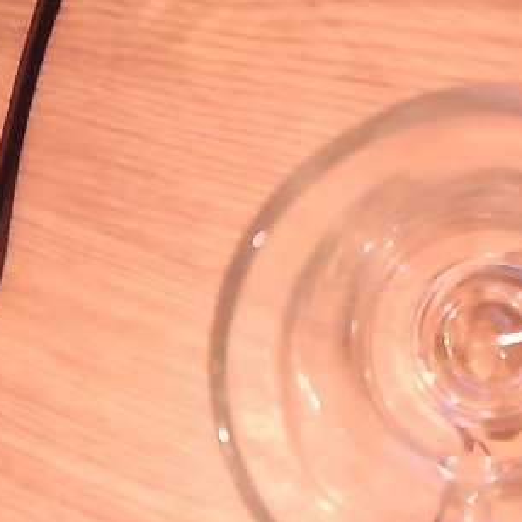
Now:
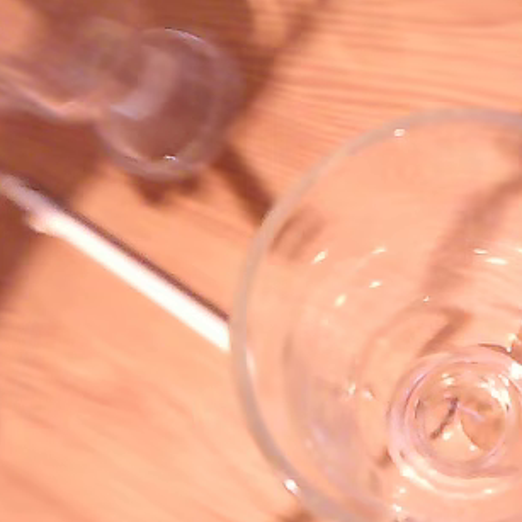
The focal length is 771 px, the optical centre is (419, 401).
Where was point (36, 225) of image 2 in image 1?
out of view
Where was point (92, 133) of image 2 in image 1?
out of view
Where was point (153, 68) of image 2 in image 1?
out of view
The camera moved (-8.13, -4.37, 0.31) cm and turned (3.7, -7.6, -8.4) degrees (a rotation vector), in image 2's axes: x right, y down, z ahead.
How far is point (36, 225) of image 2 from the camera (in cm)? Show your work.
In image 1: out of view, so can't triangulate
Depth by eye ≈ 30.1 cm
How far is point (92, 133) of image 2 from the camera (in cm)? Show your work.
In image 1: out of view, so can't triangulate
Depth by eye ≈ 29.0 cm
